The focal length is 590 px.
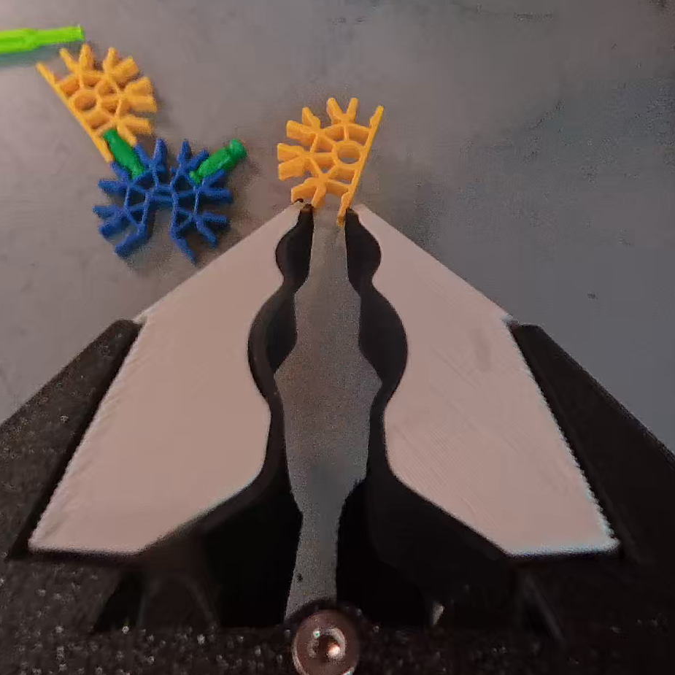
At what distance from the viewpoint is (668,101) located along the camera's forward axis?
18.2 centimetres

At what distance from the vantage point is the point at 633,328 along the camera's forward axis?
171 mm

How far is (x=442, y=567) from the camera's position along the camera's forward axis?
0.241 feet

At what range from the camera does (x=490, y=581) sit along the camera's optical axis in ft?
0.22

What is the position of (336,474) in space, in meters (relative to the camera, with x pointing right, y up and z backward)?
(0.000, -0.035, -0.161)

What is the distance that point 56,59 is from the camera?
6.76 inches

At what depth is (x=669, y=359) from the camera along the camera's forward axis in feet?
0.56

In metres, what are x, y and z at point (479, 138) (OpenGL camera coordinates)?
(0.044, 0.063, -0.176)

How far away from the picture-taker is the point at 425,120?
0.578 feet

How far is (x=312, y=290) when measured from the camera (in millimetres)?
167

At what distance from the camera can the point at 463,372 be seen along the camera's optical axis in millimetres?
88
